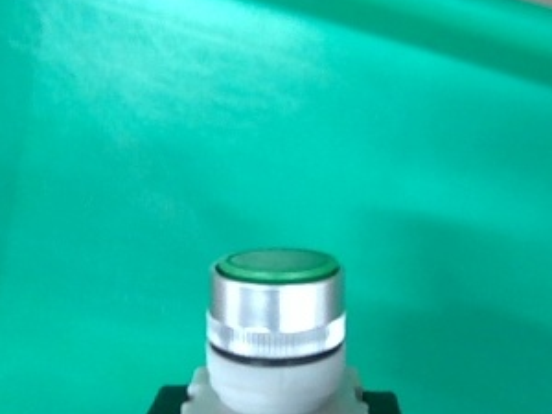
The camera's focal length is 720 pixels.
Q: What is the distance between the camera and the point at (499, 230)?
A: 8.8 in.
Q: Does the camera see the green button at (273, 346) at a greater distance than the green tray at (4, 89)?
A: No.
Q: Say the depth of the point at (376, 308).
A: 9.4 in.
